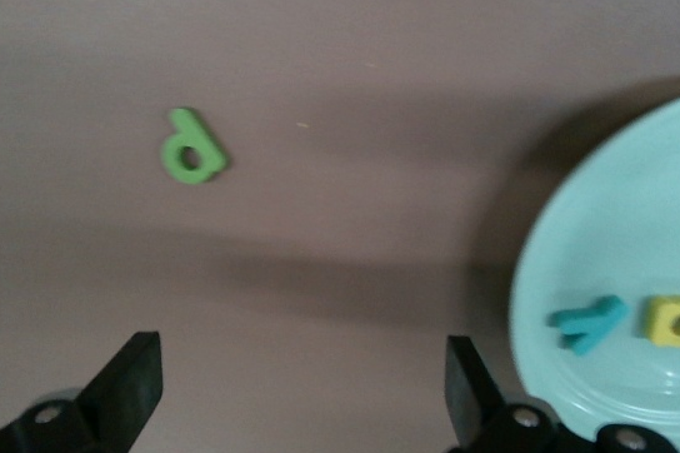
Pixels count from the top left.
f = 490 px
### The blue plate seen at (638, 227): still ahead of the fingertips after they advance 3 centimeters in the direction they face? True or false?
true

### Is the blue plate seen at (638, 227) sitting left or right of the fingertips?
right

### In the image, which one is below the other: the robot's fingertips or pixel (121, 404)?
pixel (121, 404)

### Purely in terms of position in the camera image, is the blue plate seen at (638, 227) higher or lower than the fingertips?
higher

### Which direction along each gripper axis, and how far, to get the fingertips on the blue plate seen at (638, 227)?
right by 14.9 centimeters, then up by 2.6 centimeters, then forward by 6.0 centimeters

